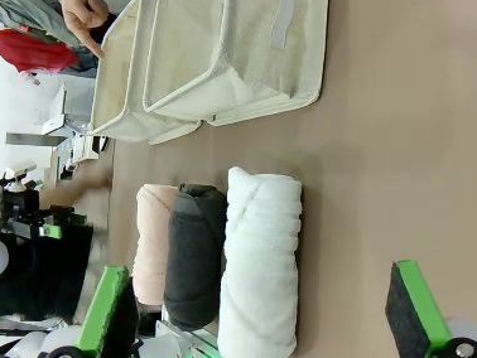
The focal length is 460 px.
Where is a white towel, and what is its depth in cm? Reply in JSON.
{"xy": [259, 284], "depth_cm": 45.8}
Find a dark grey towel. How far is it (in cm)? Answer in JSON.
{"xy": [197, 225], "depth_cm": 61.3}
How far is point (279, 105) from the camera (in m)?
0.54
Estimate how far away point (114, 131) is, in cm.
85.6
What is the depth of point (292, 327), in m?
0.47
